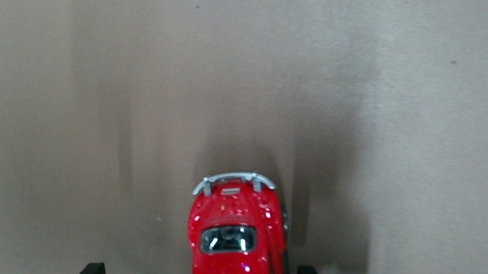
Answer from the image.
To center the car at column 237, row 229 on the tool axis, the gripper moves 1.5 centimetres to the right and 3.5 centimetres up.
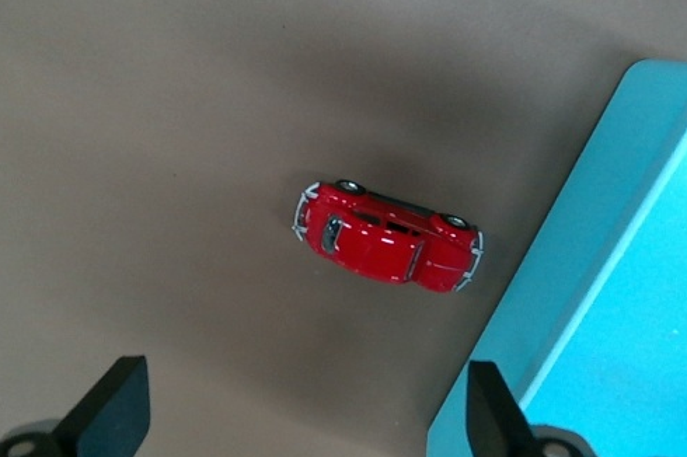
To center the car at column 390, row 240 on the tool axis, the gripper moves 3.6 centimetres to the right and 0.8 centimetres up.
